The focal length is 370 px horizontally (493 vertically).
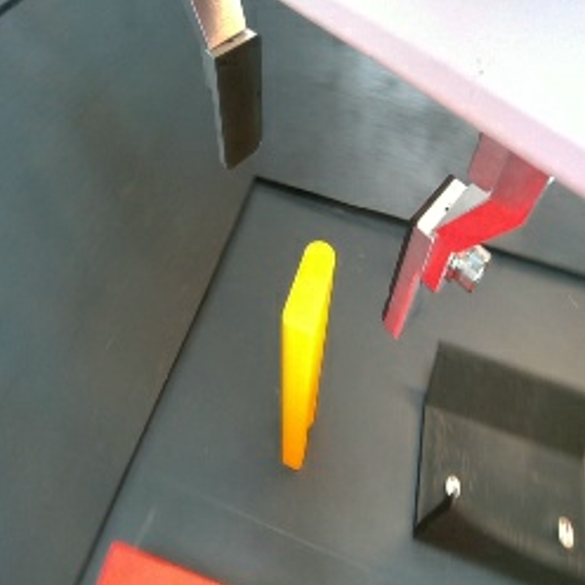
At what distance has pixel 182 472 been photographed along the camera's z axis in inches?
10.89

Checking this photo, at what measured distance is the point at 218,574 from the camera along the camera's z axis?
0.247 m

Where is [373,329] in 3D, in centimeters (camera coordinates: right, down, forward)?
(7.4, 2.5, 33.6)

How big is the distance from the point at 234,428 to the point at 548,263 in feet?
1.058

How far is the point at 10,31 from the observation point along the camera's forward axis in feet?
0.828

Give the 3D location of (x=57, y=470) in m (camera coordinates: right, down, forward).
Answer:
(-0.154, 0.087, 0.237)

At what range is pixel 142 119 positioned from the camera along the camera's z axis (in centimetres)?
31.8

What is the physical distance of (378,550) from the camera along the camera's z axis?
0.255 metres

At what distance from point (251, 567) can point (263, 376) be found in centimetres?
10.9

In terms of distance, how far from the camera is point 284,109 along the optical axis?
15.75 inches

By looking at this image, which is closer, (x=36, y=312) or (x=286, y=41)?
(x=36, y=312)

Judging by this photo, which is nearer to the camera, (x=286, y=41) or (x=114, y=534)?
(x=114, y=534)

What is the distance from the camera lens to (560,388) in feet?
0.897

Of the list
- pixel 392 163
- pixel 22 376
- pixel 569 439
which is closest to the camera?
pixel 22 376

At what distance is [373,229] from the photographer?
392mm

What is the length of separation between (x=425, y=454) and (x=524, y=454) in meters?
0.076

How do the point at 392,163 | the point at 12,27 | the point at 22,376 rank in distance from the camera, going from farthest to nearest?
the point at 392,163, the point at 12,27, the point at 22,376

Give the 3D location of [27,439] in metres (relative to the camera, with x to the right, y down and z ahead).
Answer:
(-0.167, 0.070, 0.227)

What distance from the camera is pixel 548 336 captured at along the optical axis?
336mm

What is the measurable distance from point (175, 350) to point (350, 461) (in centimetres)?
15.8

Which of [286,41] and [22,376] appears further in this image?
[286,41]

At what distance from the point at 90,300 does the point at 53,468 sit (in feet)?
0.287

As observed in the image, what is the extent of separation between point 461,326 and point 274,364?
173 millimetres
